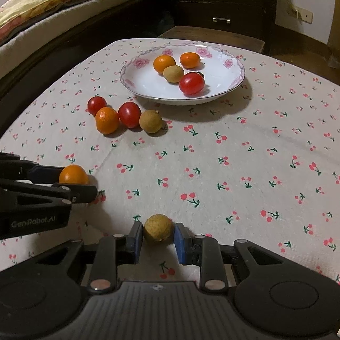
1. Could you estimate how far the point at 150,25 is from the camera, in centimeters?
72.9 cm
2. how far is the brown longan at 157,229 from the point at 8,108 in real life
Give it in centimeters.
41.0 cm
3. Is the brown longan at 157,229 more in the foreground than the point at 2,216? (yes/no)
No
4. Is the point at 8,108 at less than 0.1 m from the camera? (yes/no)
No
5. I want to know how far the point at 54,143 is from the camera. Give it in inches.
9.9 in
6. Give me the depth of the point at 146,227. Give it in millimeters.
141 mm
